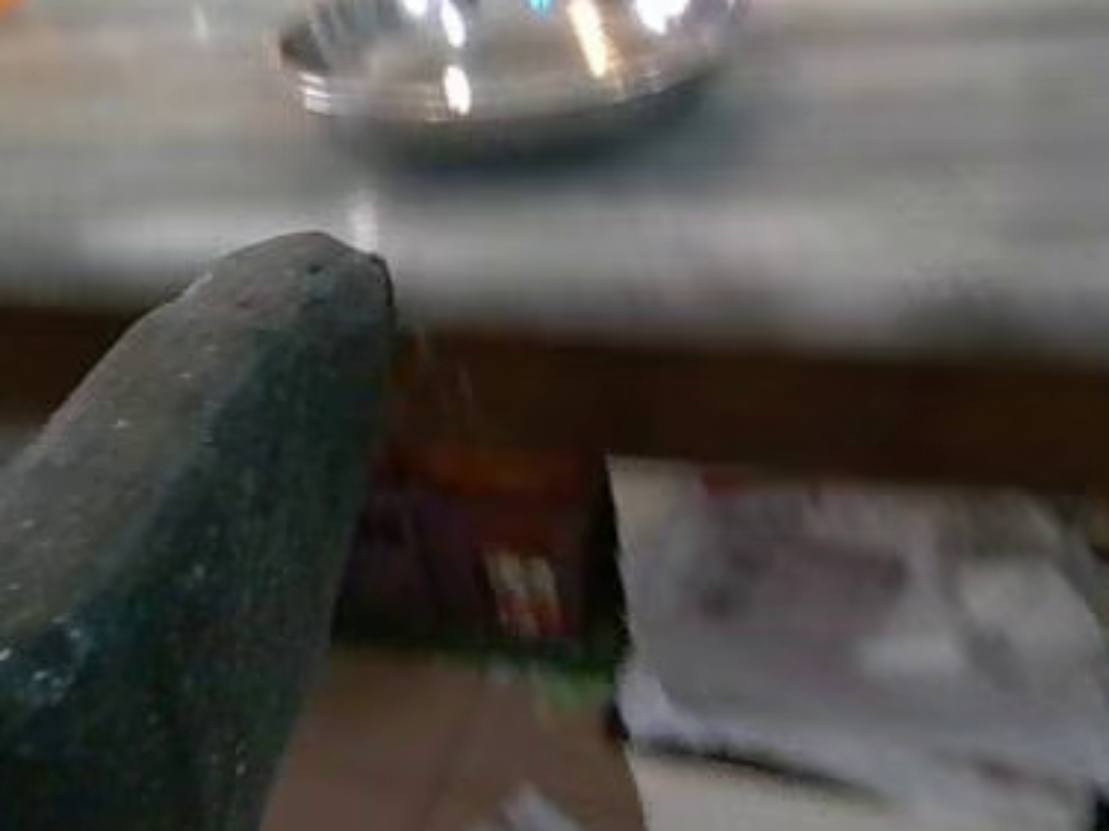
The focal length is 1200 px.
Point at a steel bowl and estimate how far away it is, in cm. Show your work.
Position in the image: (520, 45)
Opposite edges: (291, 71), (734, 23)
Size in pixels = √((734 - 291)² + (71 - 23)²) = 446 px
Real size ≈ 13.9 cm
Depth = focal length × real size / size in pixels = 1200 × 13.9 / 446 = 37.4 cm
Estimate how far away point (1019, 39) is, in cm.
42.0
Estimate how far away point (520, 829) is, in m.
0.97
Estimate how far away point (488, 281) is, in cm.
30.3
